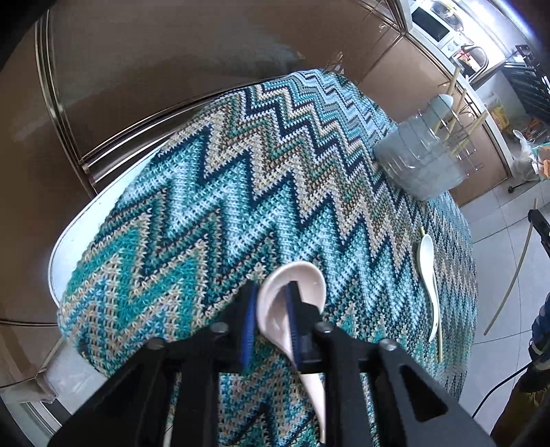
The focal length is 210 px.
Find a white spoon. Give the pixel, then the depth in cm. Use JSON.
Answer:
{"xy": [428, 274], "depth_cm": 20.4}

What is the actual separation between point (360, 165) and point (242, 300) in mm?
210

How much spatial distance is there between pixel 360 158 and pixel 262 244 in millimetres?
180

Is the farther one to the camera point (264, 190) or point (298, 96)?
point (298, 96)

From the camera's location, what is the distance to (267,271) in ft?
0.439

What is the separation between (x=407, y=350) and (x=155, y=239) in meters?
0.244

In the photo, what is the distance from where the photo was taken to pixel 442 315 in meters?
0.208

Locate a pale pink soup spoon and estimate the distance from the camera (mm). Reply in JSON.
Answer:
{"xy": [276, 314], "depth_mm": 109}

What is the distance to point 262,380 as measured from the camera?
0.107 m

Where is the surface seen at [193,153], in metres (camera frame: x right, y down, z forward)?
(-0.059, -0.058, 0.141)

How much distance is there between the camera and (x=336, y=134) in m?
0.233

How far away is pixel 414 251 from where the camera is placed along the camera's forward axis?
21.8 cm

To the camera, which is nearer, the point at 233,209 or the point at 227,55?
the point at 233,209

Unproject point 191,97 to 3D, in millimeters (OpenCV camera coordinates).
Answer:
(-99, -163, 206)

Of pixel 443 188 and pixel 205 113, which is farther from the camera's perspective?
pixel 443 188

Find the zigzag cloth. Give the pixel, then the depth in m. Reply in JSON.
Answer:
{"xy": [241, 193], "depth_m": 0.146}

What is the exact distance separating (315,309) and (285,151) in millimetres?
141

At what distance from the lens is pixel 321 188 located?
0.182 meters

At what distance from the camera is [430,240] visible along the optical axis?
216mm

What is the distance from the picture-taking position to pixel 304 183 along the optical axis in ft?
0.577
